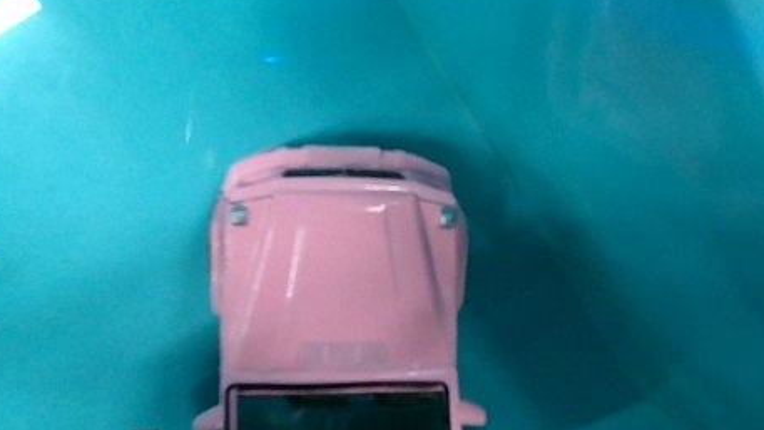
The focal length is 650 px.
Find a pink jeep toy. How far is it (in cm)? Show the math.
Position in the image: (340, 302)
Edges: (219, 382), (457, 382)
Span in the image = 457 - 219 = 238 px
Actual span: about 4.8 cm
Depth = focal length * actual span / span in the image = 650 * 4.8 / 238 = 13.1 cm
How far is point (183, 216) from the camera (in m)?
0.151
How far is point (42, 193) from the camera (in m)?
0.146
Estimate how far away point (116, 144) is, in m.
0.145
